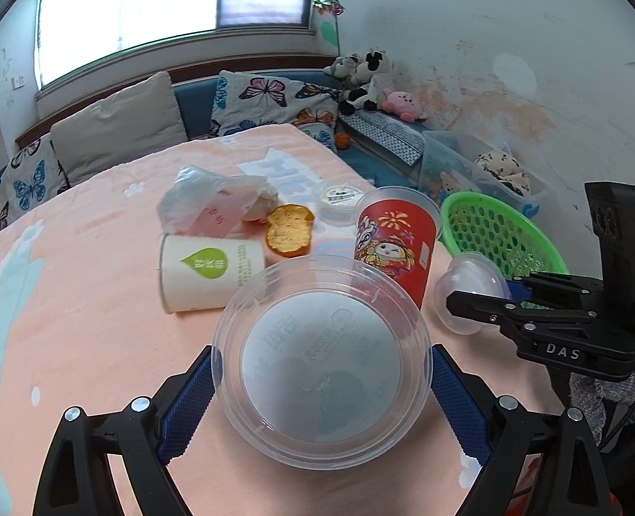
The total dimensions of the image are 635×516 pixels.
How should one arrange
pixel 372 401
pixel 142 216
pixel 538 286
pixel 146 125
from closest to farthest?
pixel 372 401
pixel 538 286
pixel 142 216
pixel 146 125

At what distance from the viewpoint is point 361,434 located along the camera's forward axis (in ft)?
0.318

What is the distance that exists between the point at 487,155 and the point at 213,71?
137.0 centimetres

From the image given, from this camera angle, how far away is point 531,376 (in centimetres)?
18.9

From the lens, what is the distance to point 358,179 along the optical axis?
1.337ft

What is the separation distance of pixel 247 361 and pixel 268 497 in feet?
0.364

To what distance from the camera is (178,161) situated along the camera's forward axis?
43.0cm

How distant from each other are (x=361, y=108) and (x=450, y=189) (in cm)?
65.6

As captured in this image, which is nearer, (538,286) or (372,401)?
(372,401)

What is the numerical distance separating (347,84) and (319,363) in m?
1.488

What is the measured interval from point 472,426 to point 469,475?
147 millimetres

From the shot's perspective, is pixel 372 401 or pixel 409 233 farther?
pixel 409 233

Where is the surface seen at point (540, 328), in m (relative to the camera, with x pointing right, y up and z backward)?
(0.119, -0.035, -0.105)

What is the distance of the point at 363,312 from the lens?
0.118 metres

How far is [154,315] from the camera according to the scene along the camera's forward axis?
216 millimetres

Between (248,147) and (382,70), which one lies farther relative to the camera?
(382,70)

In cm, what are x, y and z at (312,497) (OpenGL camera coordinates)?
(-0.4, -15.5, -12.6)

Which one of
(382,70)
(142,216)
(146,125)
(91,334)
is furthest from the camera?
(382,70)

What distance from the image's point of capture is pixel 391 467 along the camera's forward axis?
0.468 ft

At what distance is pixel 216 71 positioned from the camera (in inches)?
45.28

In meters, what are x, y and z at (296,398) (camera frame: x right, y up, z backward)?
(-0.009, -0.059, -0.103)

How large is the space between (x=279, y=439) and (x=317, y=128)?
1228 mm

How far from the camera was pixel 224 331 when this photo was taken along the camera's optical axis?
11.4 cm
